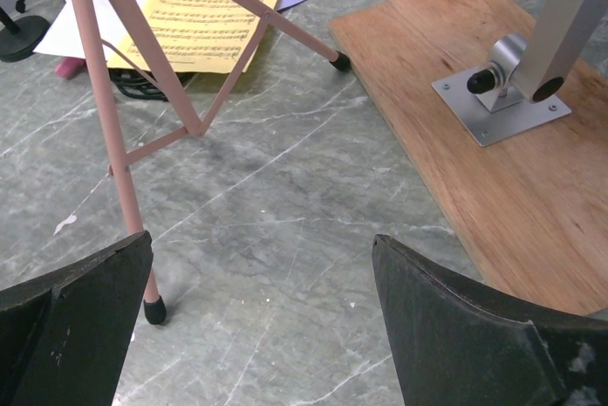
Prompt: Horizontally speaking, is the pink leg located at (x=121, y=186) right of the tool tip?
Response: No.

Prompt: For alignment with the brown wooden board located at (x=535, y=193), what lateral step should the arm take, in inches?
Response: 9.8 in right.

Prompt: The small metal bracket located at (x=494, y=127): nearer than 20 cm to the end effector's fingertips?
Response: No.

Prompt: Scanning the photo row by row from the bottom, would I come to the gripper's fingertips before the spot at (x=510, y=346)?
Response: No.

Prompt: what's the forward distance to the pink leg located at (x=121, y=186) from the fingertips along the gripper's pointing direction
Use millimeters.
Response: 123 mm.

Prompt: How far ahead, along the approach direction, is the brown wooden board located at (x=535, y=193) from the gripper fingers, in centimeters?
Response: 14.5 cm.

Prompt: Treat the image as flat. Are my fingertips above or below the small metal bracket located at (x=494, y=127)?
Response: Below.

